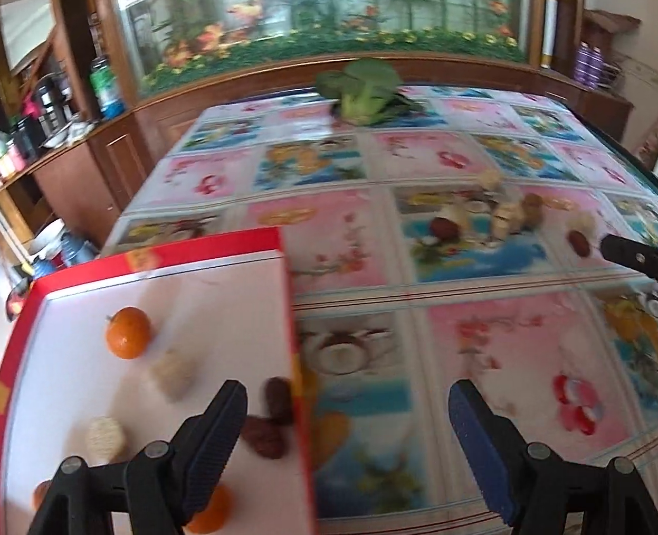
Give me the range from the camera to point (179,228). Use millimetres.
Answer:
It's about 305mm away.
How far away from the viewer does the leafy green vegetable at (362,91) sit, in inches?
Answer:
I'd estimate 16.0in.
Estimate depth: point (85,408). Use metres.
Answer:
Roughly 0.162m.
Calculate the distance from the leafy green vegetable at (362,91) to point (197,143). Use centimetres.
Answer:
It's about 26.3cm.
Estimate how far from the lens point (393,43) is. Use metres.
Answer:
It's roughly 1.070m from the lens.
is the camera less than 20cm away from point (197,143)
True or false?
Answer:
false
